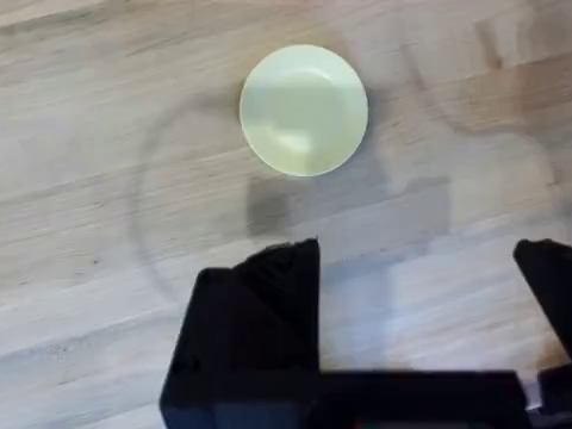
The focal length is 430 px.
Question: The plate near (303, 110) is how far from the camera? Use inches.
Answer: 15.5 in

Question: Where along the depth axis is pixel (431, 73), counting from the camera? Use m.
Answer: 0.394 m

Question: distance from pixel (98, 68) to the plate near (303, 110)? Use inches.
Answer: 7.1 in

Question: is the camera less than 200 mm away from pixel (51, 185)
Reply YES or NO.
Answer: NO

